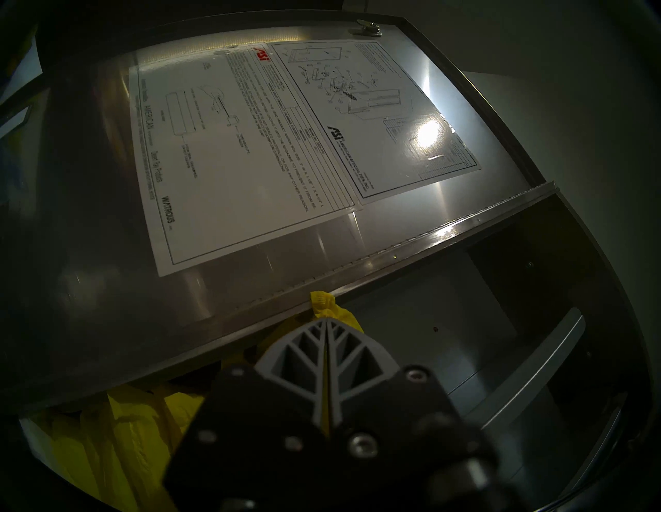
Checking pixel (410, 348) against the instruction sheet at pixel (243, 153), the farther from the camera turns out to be pixel (410, 348).
